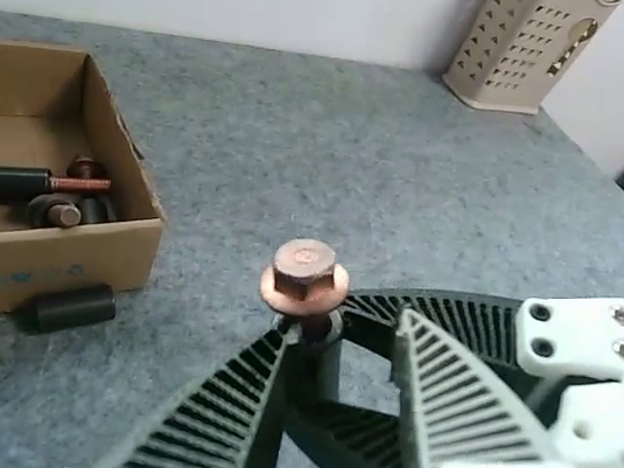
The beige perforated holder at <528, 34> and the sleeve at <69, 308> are 58.4 cm apart.
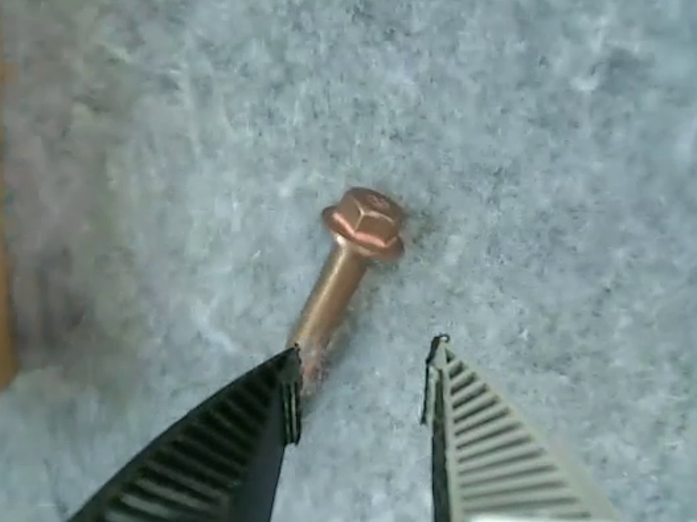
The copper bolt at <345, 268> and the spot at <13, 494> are 13.5 cm apart.
